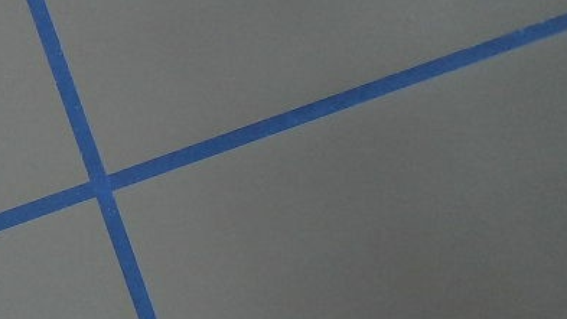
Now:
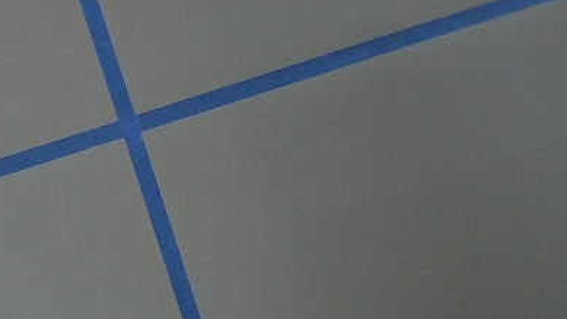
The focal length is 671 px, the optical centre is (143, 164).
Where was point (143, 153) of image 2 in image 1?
[114, 211]
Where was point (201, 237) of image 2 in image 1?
[172, 290]
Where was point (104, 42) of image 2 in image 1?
[74, 106]
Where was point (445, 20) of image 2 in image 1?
[398, 77]
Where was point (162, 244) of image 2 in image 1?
[135, 298]
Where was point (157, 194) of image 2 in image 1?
[130, 250]
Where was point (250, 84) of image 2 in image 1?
[215, 142]
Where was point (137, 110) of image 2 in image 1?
[108, 170]
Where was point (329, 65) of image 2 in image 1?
[290, 122]
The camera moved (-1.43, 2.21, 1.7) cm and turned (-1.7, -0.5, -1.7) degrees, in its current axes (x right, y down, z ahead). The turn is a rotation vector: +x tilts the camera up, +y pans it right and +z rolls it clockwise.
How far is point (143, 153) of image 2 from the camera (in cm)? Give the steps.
Same point in image 1: (114, 211)
Lens distortion: small
Without the rotation = (114, 211) rotated by (1.7, 0.5, 1.7) degrees = (119, 190)
Shift in y = 190 - 153 = 37 px
Pixels from centre = 190 - 164 = 26 px
Depth = (focal length · move down - pixels from centre · move ahead) / shift = (671 · 2.21 - 26 · 1.7) / 37 = (1482.91 - 44.2) / 37 = 1438.71 / 37 = 38.9 cm
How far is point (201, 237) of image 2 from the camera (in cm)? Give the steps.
Same point in image 1: (172, 290)
Lens distortion: small
Without the rotation = (172, 290) rotated by (1.7, 0.5, 1.7) degrees = (174, 270)
Shift in y = 270 - 237 = 33 px
Pixels from centre = 270 - 164 = 106 px
Depth = (focal length · move down - pixels from centre · move ahead) / shift = (671 · 2.21 - 106 · 1.7) / 33 = (1482.91 - 180.2) / 33 = 1302.71 / 33 = 39.5 cm
